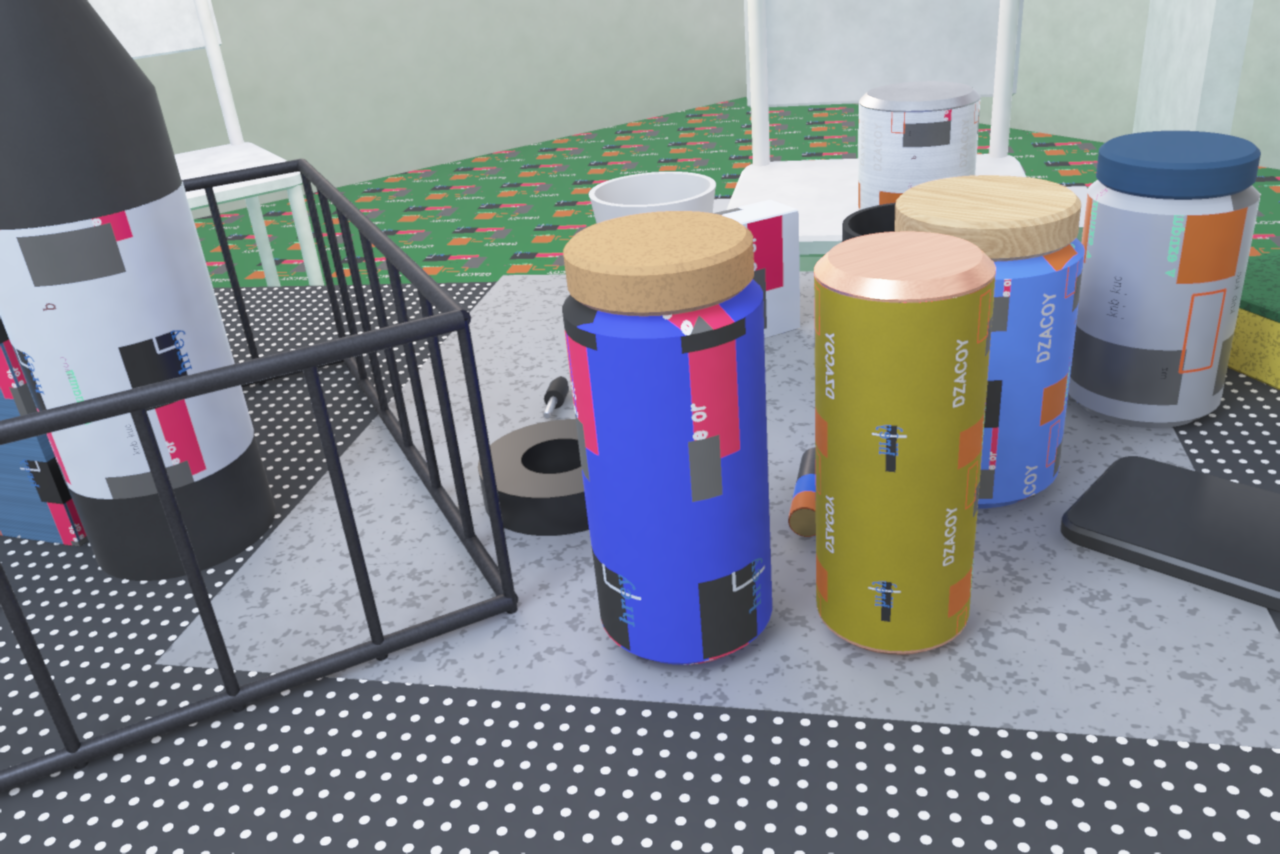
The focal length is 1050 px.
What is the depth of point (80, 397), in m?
0.395
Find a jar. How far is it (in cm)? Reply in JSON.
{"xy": [672, 430], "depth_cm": 31.1}
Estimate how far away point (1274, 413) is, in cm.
48.0
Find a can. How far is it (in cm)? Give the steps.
Position in the image: (899, 435)
Opposite edges: (905, 232), (905, 654)
Size in pixels = 654 - 232 = 422 px
Actual size ≈ 13.8 cm
Depth = focal length * actual size / size in pixels = 1050 * 13.8 / 422 = 34.3 cm
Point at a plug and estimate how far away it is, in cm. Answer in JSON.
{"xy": [555, 395], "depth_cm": 54.2}
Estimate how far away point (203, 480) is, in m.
0.425
